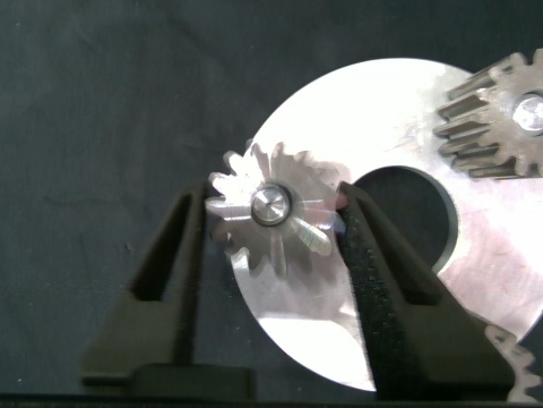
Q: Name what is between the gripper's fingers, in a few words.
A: a silver metal gear
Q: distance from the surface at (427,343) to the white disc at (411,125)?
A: 4.2 inches.
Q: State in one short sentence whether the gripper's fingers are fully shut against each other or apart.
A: The gripper is partly open, with its fingers apart.
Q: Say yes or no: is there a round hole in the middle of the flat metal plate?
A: Yes, there is.
